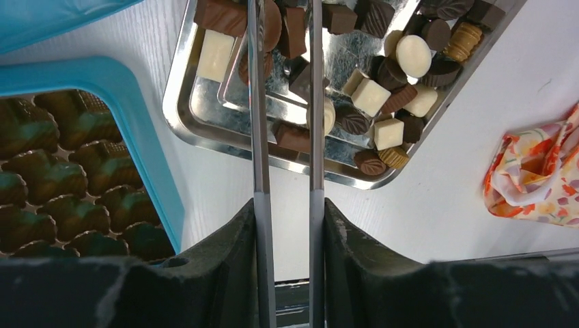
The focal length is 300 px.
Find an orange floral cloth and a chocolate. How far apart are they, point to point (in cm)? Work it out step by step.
Orange floral cloth: pixel (525, 160), depth ≈ 37.3 cm
Chocolate: pixel (369, 162), depth ≈ 31.6 cm
Difference across the image ≈ 21.5 cm
Depth difference = 37.3 - 31.6 = 5.7 cm
Straight-line distance = √(difference across the image² + depth difference²) = √(21.5² + 5.7²) = 22.2 cm
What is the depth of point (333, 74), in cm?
26.6
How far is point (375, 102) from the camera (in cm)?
27.1
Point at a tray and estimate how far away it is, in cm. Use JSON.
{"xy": [205, 105], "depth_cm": 25.8}
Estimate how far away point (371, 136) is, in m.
0.311
